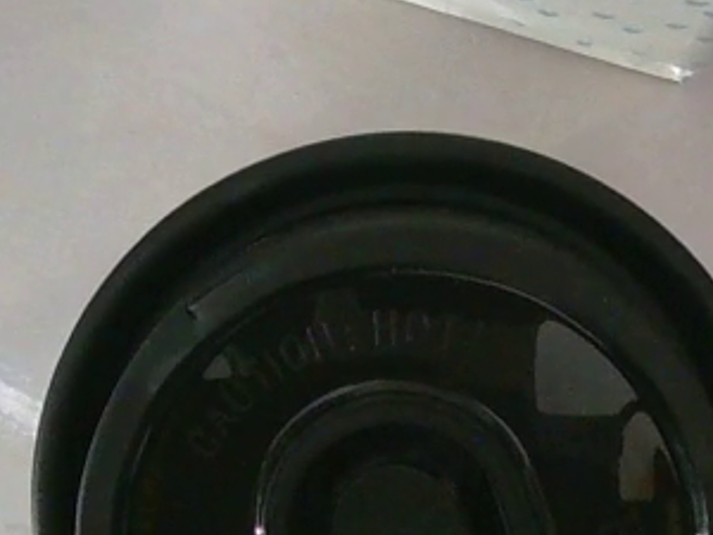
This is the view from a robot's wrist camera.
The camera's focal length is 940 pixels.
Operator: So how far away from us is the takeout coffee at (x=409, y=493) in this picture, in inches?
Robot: Approx. 3.7 in
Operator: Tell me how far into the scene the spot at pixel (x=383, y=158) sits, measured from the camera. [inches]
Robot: Approx. 4.0 in
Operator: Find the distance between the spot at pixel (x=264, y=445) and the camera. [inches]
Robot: Approx. 3.8 in
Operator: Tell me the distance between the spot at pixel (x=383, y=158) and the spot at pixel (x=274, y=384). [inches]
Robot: Approx. 1.1 in
